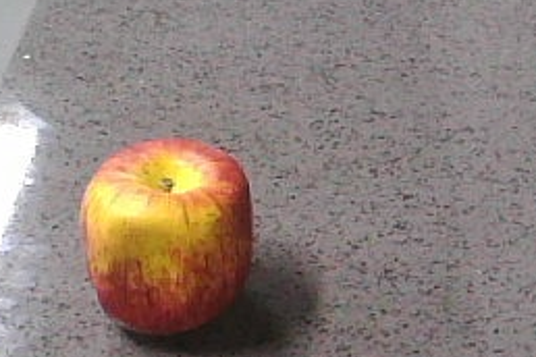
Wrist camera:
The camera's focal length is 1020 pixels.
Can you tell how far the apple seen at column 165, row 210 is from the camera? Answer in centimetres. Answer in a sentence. The apple seen at column 165, row 210 appears at a camera distance of 37.7 centimetres.
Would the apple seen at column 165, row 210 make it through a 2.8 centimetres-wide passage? no
